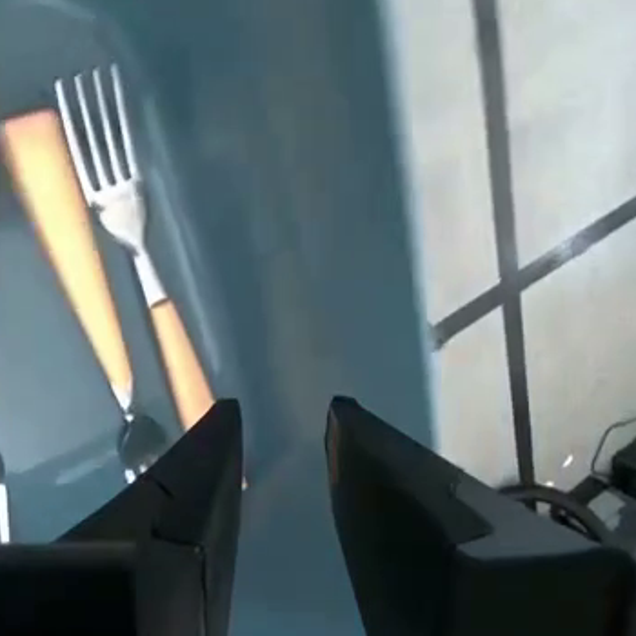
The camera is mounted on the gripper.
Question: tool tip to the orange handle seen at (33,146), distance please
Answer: Approximately 14.7 centimeters.

